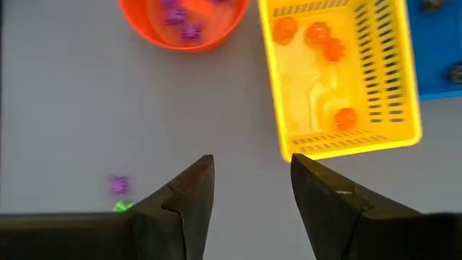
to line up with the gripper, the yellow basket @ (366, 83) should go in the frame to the left.
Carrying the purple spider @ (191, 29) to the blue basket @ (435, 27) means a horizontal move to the right in the frame.
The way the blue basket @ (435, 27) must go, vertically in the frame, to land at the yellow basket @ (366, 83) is down.
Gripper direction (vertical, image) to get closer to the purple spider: up.
